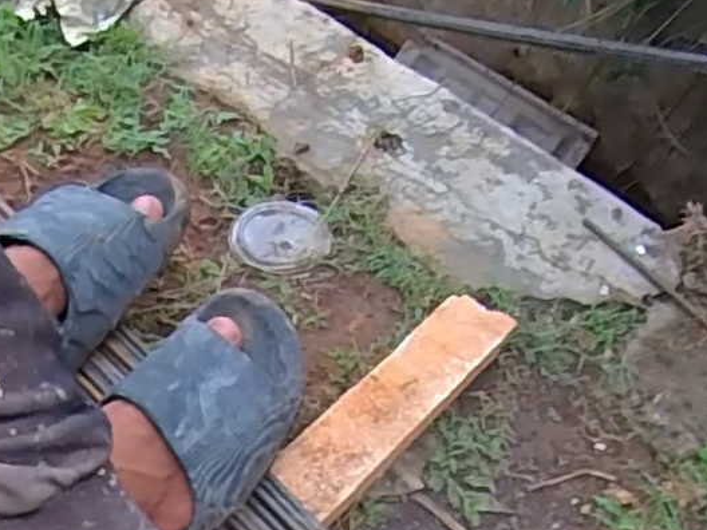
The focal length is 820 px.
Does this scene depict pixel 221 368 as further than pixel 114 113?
No

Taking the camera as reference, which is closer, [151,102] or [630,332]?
[630,332]

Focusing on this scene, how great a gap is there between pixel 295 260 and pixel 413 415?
19.2 cm

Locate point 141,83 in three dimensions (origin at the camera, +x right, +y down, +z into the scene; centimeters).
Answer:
(-22.1, -18.9, 82.9)

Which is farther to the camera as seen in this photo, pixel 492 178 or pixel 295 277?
pixel 492 178

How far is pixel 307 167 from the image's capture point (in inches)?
31.24

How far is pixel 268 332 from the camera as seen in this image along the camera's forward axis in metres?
0.57

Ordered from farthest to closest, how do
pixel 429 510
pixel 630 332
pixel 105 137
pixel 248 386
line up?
pixel 105 137 → pixel 630 332 → pixel 429 510 → pixel 248 386

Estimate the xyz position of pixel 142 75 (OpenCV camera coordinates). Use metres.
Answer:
(-0.221, -0.199, 0.836)

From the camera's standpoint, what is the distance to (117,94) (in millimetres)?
805

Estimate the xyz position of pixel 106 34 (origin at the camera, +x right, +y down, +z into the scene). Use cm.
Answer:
(-26.7, -25.0, 85.6)

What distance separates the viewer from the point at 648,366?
687 mm

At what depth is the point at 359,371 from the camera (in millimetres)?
659

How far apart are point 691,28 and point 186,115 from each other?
75.0 centimetres

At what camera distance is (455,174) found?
2.609ft

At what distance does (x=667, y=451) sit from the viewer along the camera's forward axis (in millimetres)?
646

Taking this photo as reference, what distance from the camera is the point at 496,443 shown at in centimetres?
64.1

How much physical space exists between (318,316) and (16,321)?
406 mm

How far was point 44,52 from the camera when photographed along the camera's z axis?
0.83m

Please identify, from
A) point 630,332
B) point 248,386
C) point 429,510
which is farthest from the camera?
point 630,332

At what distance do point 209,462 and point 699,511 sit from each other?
36.5cm

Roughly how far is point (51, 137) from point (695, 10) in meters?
0.88

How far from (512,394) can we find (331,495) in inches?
7.25
